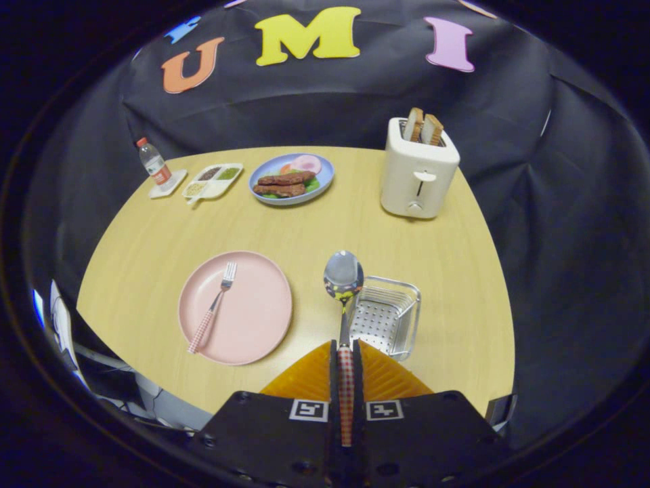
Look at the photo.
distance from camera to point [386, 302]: 0.297 m
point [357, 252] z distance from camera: 0.374 m
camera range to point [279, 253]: 0.384 m
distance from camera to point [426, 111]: 0.530 m
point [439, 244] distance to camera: 0.371 m
